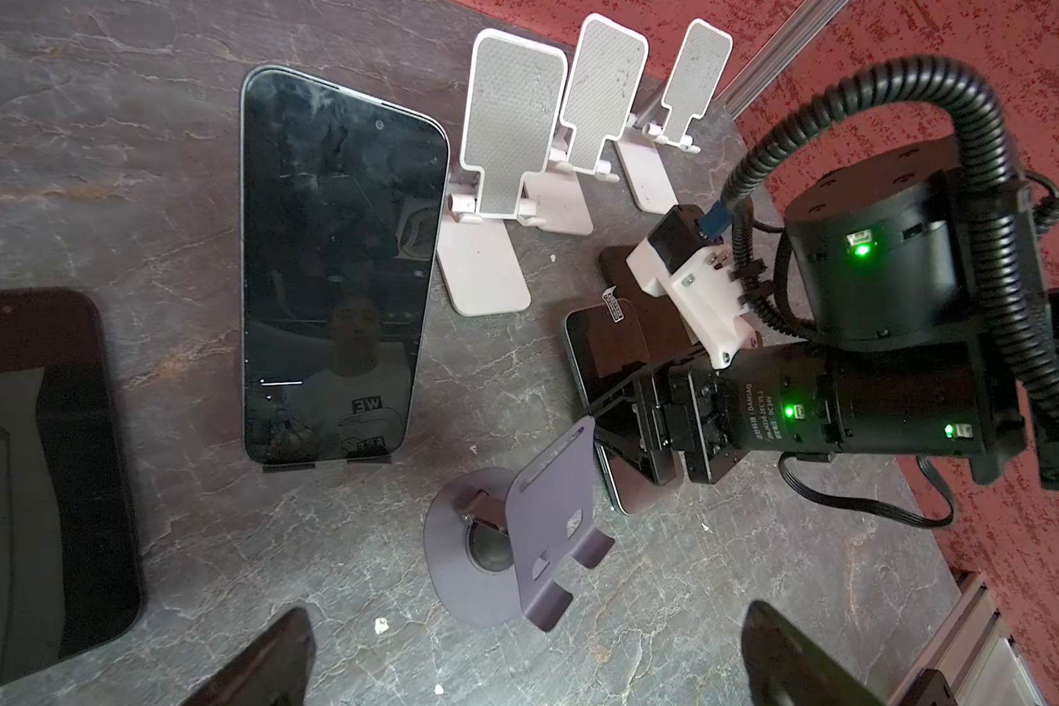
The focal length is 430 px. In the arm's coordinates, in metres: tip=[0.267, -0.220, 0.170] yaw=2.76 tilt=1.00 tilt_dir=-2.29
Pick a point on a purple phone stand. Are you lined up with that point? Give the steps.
Purple phone stand: at (509, 511)
Going straight down, the gripper lands at: (376, 620)
Offset right in the picture: about 0.024 m
Offset up in the picture: about 0.035 m
Picture right, in the arm's axes = (cos(yaw), sin(yaw)) = (cos(2.76), sin(2.76)) = (-0.928, 0.372)
Picture up, in the arm's axes = (-sin(yaw), cos(yaw)) = (-0.372, -0.928)
Move = offset right * picture right + offset up * picture up = 0.024 * (-0.928, 0.372) + 0.035 * (-0.372, -0.928) = (-0.035, -0.024) m
Goal = tip + move = (0.267, -0.220) + (-0.035, -0.024) = (0.232, -0.244) m
Length of the move = sqrt((-0.035)^2 + (-0.024)^2) = 0.042 m
Lined up (within 0.02 m)? 0.042 >= 0.02, so no
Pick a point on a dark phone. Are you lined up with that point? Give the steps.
Dark phone: at (30, 588)
Going straight down, the gripper lands at: (376, 620)
Offset right in the picture: about -0.133 m
Offset up in the picture: about 0.011 m
Picture right, in the arm's axes = (cos(yaw), sin(yaw)) = (cos(2.76), sin(2.76)) = (-0.928, 0.372)
Picture up, in the arm's axes = (-sin(yaw), cos(yaw)) = (-0.372, -0.928)
Move = offset right * picture right + offset up * picture up = -0.133 * (-0.928, 0.372) + 0.011 * (-0.372, -0.928) = (0.119, -0.060) m
Goal = tip + move = (0.267, -0.220) + (0.119, -0.060) = (0.386, -0.280) m
Length of the move = sqrt(0.119^2 + (-0.060)^2) = 0.133 m
Lined up (within 0.02 m)? 0.133 >= 0.02, so no
